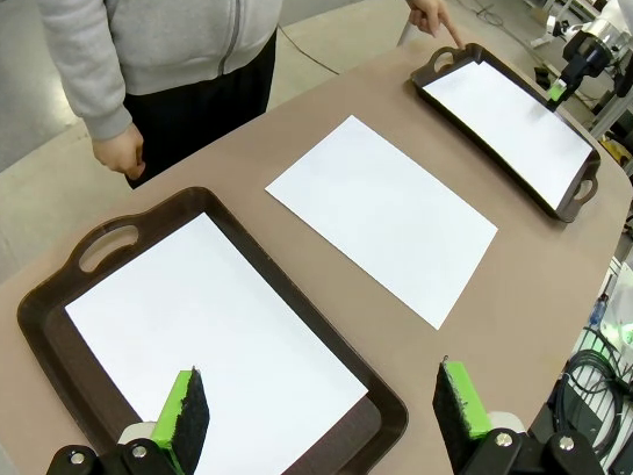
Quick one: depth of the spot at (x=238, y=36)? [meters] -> 0.583m.
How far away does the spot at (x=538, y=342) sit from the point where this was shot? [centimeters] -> 54.1cm.
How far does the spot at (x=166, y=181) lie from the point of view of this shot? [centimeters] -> 53.5cm.
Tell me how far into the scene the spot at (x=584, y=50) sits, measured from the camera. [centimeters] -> 63.3cm.
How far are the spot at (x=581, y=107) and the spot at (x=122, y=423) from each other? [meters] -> 3.024m.
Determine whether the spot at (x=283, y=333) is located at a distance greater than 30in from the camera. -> No.
